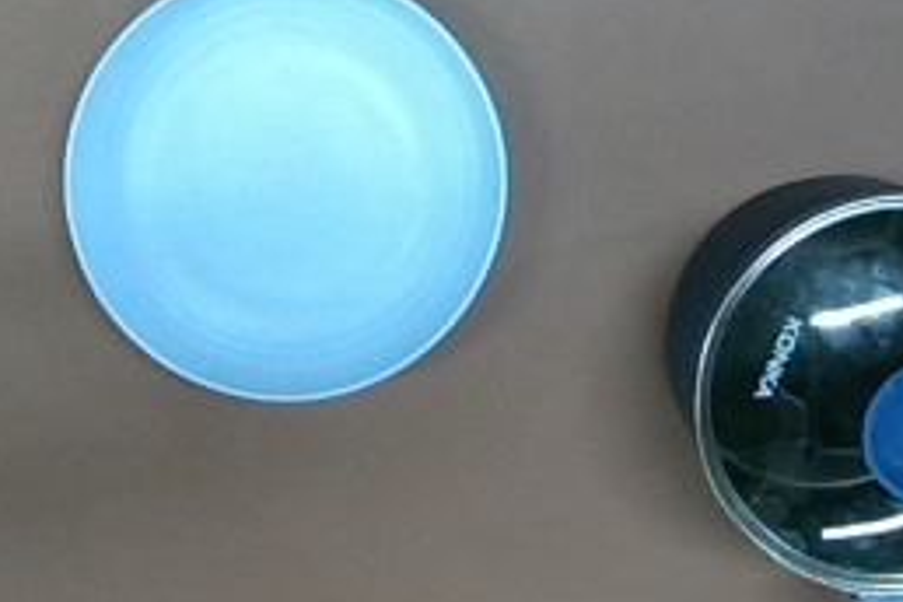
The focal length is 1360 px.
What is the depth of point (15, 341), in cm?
64.5
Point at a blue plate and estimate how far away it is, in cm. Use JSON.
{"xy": [285, 180], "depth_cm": 62.2}
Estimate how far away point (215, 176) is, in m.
0.621
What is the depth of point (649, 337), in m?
0.642
